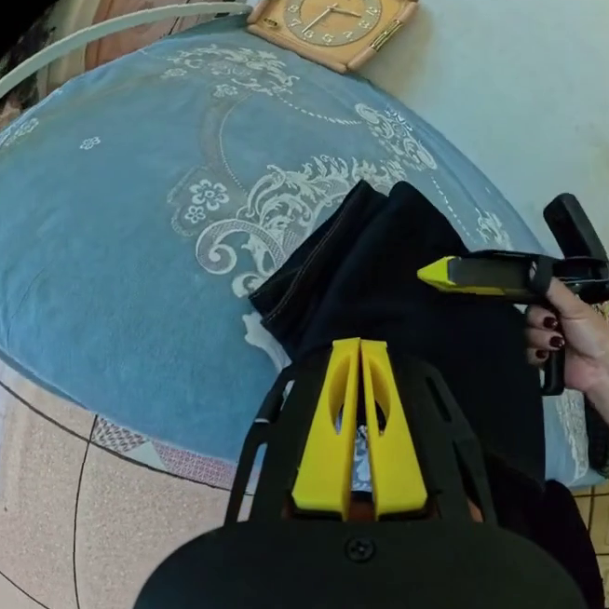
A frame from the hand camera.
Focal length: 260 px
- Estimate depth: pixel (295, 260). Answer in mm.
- Looks like 273 millimetres.
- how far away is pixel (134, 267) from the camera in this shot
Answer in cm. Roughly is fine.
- The depth is 23 centimetres.
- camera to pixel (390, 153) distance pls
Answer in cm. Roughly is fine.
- 56 centimetres or so.
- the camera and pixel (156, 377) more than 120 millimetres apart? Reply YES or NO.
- YES
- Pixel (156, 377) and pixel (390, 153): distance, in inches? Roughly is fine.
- Best guess: 25 inches.
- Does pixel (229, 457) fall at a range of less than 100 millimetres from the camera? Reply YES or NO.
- NO
